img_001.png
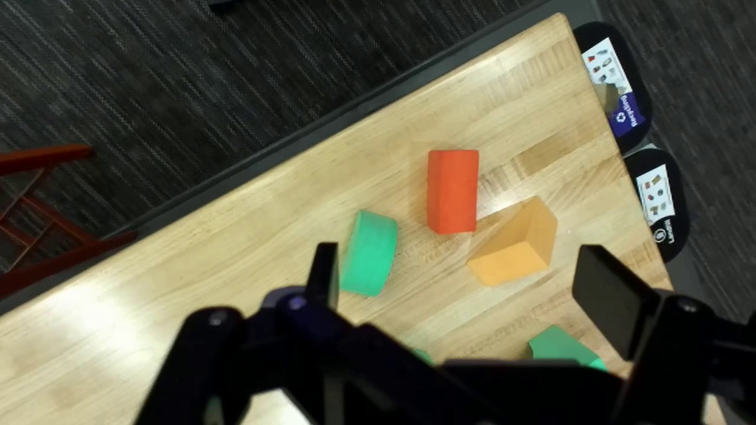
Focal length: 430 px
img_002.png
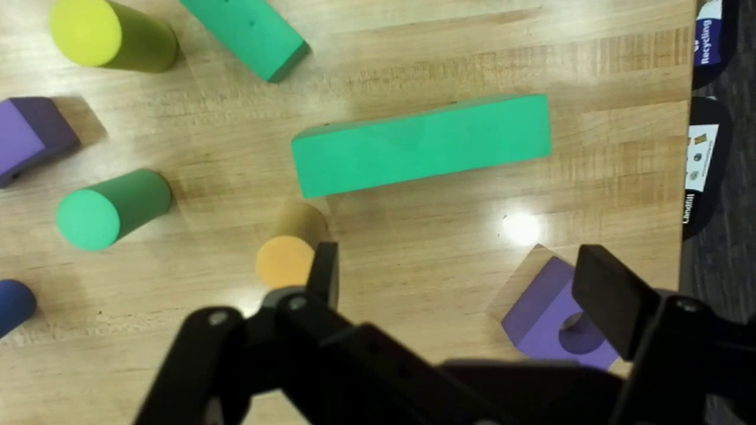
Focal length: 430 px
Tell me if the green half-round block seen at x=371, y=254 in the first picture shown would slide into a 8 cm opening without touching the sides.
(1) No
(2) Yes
(2) Yes
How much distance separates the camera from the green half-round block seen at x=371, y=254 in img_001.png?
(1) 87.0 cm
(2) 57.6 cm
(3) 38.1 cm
(3) 38.1 cm
